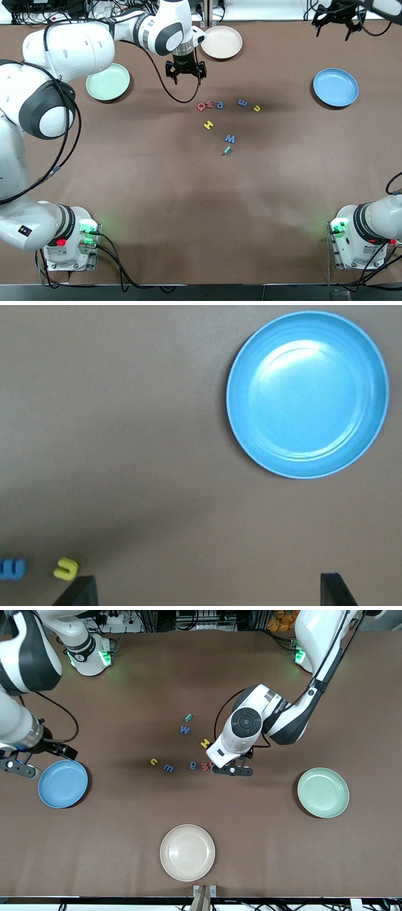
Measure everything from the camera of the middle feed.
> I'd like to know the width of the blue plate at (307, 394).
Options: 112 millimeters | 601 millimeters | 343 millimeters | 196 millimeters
196 millimeters
